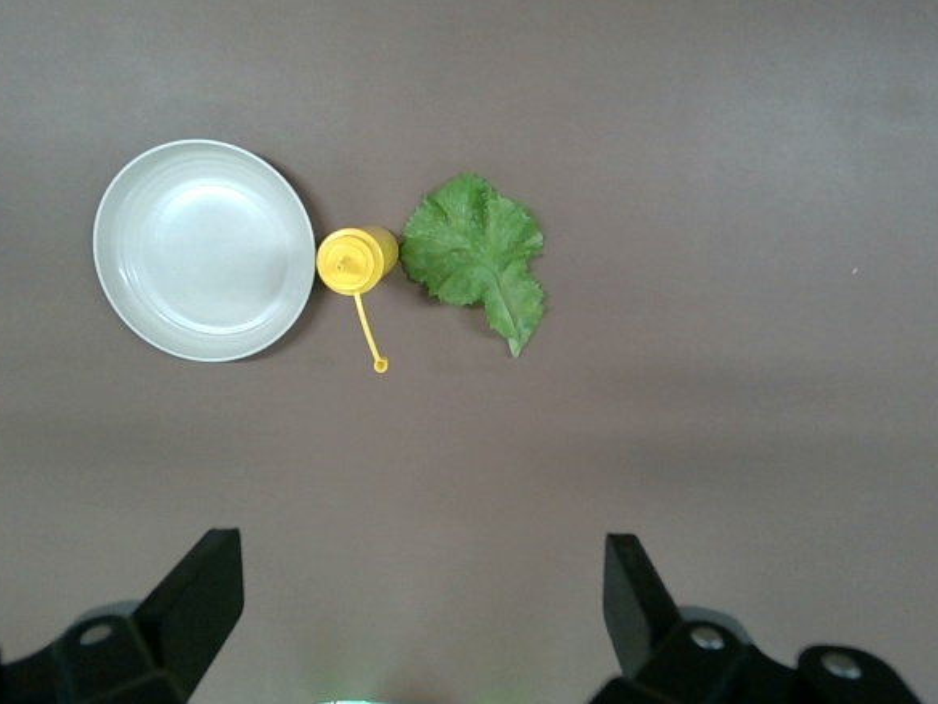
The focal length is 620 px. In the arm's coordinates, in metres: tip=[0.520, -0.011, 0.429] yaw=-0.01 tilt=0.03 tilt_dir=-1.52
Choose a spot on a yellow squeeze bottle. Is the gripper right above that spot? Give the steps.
Yellow squeeze bottle: pixel (357, 257)
Where the gripper would land: (452, 315)
Offset right in the image ≈ -0.063 m
Offset up in the image ≈ 0.063 m
Image right, in the arm's axes = (cos(yaw), sin(yaw)) = (cos(-0.01), sin(-0.01)) = (1.000, -0.010)
Image up, in the arm's axes = (-sin(yaw), cos(yaw)) = (0.010, 1.000)
Move = offset right · image right + offset up · image up = -0.063 · (1.000, -0.010) + 0.063 · (0.010, 1.000) = (-0.062, 0.064) m
Target = tip + move = (0.520, -0.011) + (-0.062, 0.064) = (0.458, 0.053) m
Distance to move = √((-0.062)² + 0.064²) = 0.089 m
Lined up (within 0.02 m)? 0.089 ≥ 0.02, so no
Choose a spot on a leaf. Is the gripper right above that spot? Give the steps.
Leaf: pixel (471, 245)
Where the gripper would land: (452, 315)
Offset right in the image ≈ 0.017 m
Offset up in the image ≈ 0.067 m
Image right, in the arm's axes = (cos(yaw), sin(yaw)) = (cos(-0.01), sin(-0.01)) = (1.000, -0.010)
Image up, in the arm's axes = (-sin(yaw), cos(yaw)) = (0.010, 1.000)
Move = offset right · image right + offset up · image up = 0.017 · (1.000, -0.010) + 0.067 · (0.010, 1.000) = (0.018, 0.067) m
Target = tip + move = (0.520, -0.011) + (0.018, 0.067) = (0.538, 0.056) m
Distance to move = √(0.018² + 0.067²) = 0.069 m
Lined up (within 0.02 m)? 0.069 ≥ 0.02, so no
